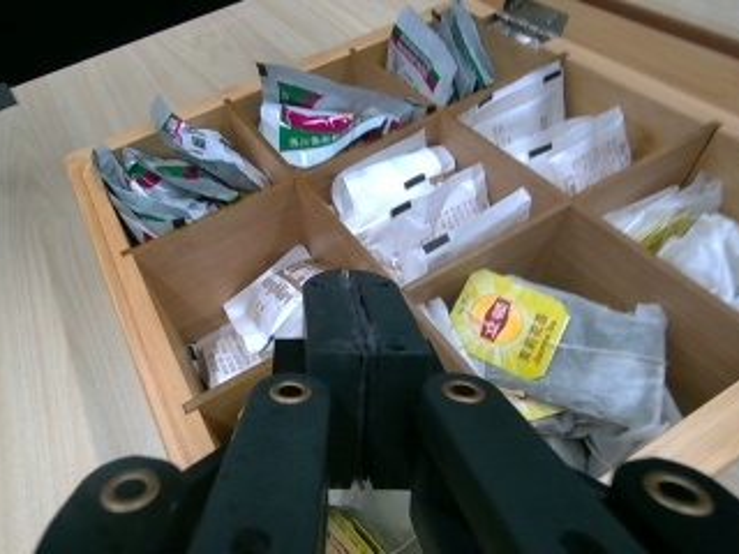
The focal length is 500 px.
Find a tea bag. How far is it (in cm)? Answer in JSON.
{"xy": [423, 63], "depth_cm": 22.9}
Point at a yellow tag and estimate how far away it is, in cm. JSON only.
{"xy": [509, 317], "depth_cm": 15.6}
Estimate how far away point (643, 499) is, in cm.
5.2
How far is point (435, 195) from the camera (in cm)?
18.9
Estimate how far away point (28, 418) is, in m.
0.23
